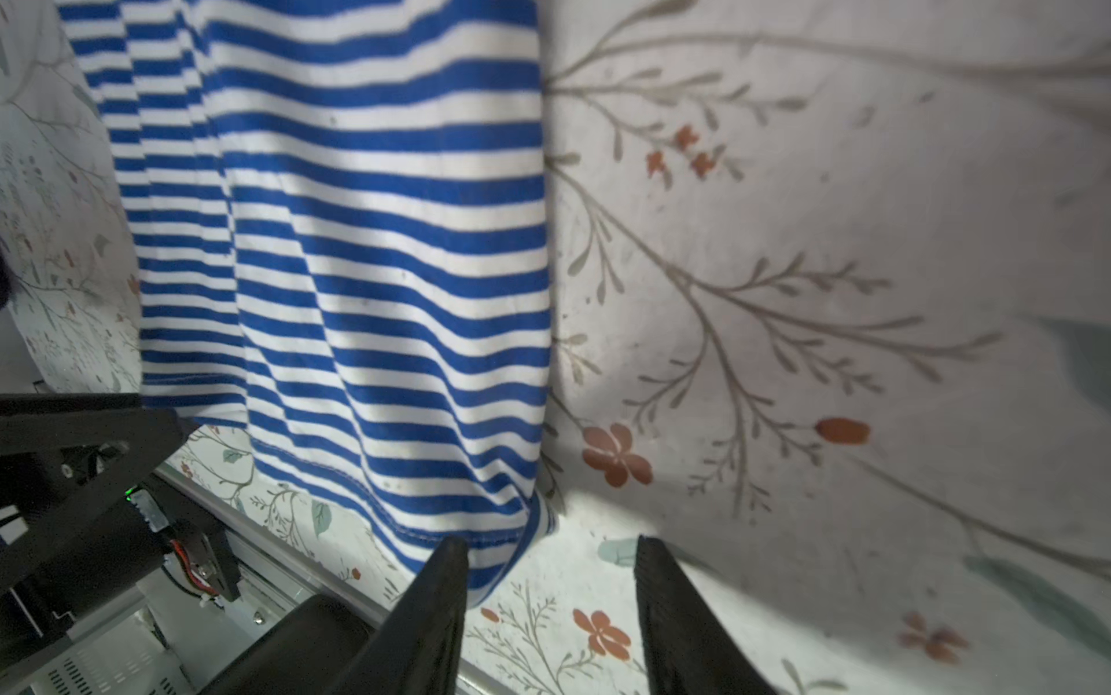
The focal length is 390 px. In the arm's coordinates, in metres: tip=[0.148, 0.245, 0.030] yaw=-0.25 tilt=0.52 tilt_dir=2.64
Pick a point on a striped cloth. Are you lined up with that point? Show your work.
Striped cloth: pixel (326, 134)
Where the gripper would land: (586, 510)
Error right in the image ≈ -0.062 m
Error up in the image ≈ 0.093 m
Image right, in the arm's axes = (cos(yaw), sin(yaw)) = (cos(-0.25), sin(-0.25)) = (0.969, -0.247)
Image up, in the arm's axes = (-sin(yaw), cos(yaw)) = (0.247, 0.969)
Move = error right × image right + error up × image up = -0.062 × (0.969, -0.247) + 0.093 × (0.247, 0.969) = (-0.037, 0.105) m
Goal = tip + move = (0.148, 0.245) + (-0.037, 0.105) = (0.111, 0.350) m
Length of the move = √((-0.037)² + 0.105²) = 0.111 m
Lined up (within 0.02 m)? 0.111 ≥ 0.02, so no
